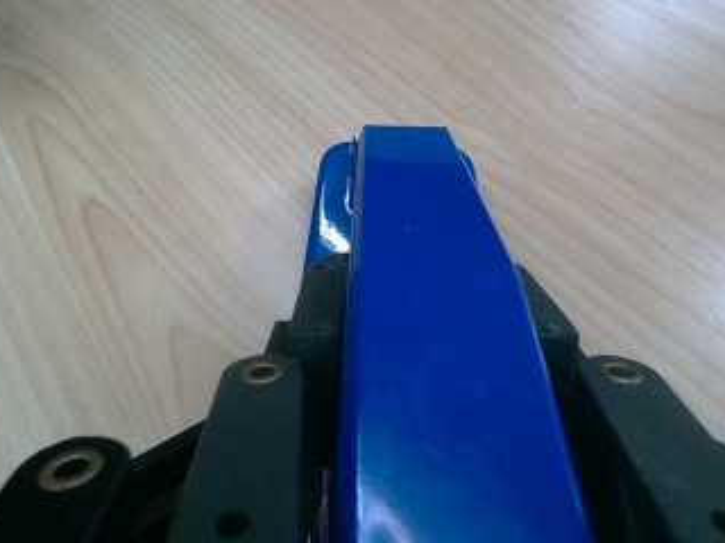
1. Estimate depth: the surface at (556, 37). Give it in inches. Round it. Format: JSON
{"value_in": 9}
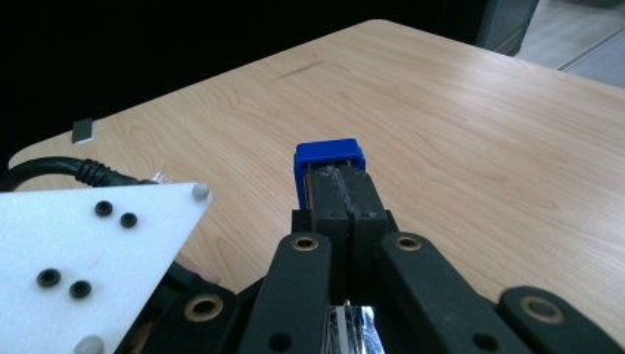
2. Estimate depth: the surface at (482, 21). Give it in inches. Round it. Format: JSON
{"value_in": 50}
